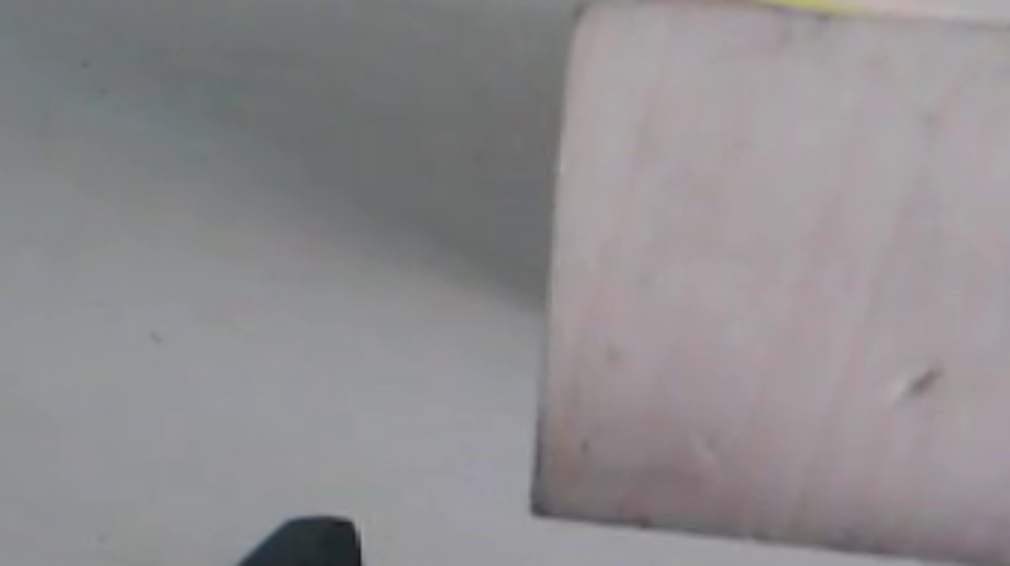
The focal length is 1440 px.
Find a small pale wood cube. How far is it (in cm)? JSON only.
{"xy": [808, 344], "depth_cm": 10.3}
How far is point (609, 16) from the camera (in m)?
0.104
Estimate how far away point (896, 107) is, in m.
0.103
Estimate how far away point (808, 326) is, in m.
0.103
